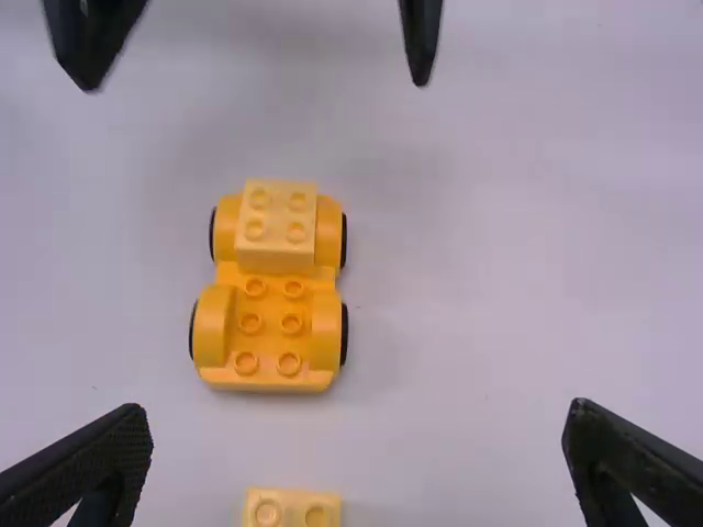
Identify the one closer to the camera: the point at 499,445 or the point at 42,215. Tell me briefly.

The point at 499,445 is the nearer one.

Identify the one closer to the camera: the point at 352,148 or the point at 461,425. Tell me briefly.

The point at 461,425 is the nearer one.

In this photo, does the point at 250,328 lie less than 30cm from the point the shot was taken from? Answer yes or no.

yes

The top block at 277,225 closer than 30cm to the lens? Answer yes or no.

yes

